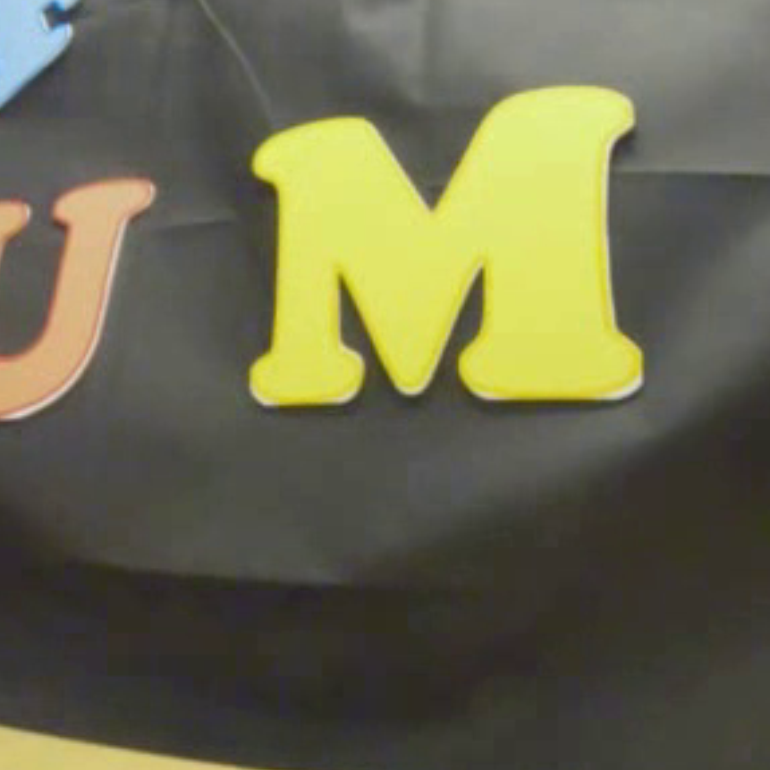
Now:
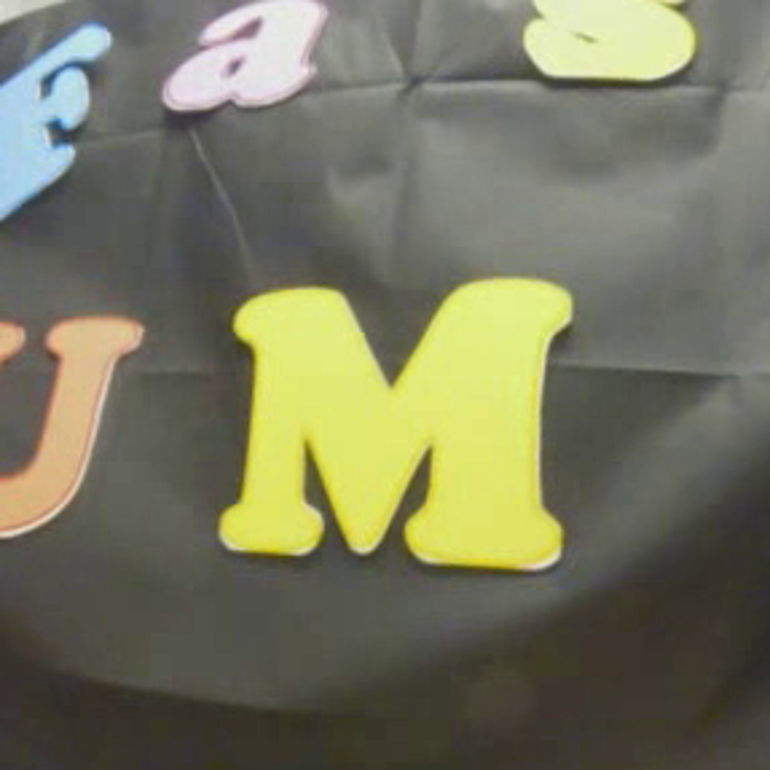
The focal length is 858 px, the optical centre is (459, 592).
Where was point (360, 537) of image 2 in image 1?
[408, 377]
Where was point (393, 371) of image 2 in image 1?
[432, 192]
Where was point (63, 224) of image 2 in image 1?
[65, 98]
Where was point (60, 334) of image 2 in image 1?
[67, 203]
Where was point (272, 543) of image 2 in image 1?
[308, 392]
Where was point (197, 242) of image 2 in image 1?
[208, 94]
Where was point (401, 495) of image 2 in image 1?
[451, 324]
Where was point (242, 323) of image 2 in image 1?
[262, 162]
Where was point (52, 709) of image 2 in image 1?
[76, 605]
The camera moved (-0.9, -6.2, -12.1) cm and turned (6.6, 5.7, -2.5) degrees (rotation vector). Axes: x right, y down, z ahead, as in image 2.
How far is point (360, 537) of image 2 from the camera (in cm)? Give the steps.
Match in image 1: (408, 377)
Lens distortion: too large to triangulate
Depth by eye ~ 82.3 cm
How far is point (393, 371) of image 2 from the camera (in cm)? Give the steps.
Match in image 1: (432, 192)
Lens distortion: too large to triangulate
Depth by eye ~ 82.3 cm
